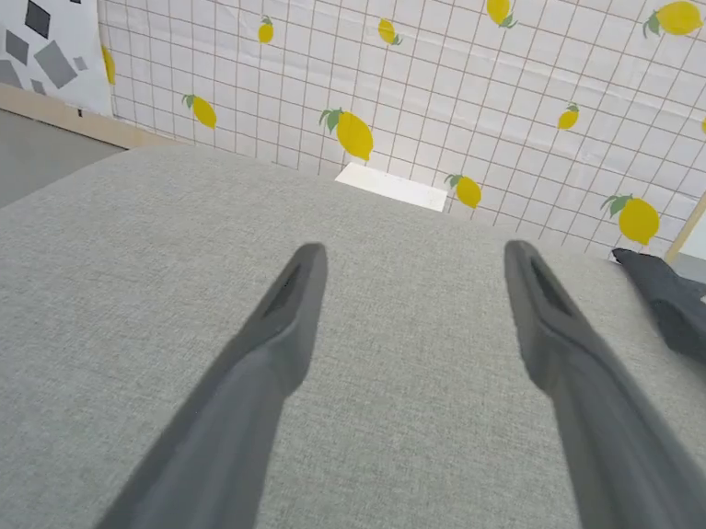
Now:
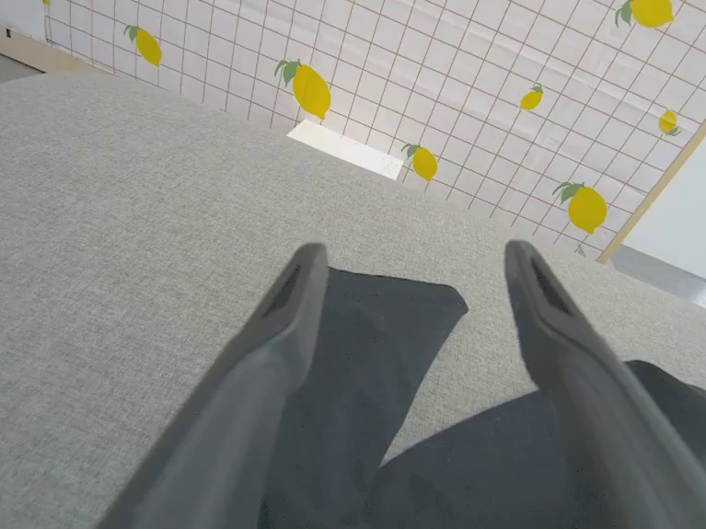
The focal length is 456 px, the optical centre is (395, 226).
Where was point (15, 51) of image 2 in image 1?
[88, 129]
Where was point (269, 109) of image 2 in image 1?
[316, 156]
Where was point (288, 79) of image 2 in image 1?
[332, 127]
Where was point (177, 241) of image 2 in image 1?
[263, 289]
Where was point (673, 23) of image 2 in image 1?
[703, 28]
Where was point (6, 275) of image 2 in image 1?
[129, 331]
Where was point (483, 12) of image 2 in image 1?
[511, 42]
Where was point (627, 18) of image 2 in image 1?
[655, 30]
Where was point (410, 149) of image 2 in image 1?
[452, 179]
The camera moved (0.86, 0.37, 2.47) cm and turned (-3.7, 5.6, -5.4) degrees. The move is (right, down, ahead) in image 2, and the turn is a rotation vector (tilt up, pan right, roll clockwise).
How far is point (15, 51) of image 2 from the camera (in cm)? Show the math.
Same point in image 1: (88, 129)
Lens distortion: too large to triangulate
Depth by eye ≈ 91.5 cm
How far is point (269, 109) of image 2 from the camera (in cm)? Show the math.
Same point in image 1: (316, 156)
Lens distortion: small
With the camera's turn undone = (316, 156) rotated by (3.7, -5.6, 5.4) degrees = (277, 114)
Parallax in x = 277 - 269 = 8 px, too small to triangulate
Depth by eye ≈ 88.2 cm
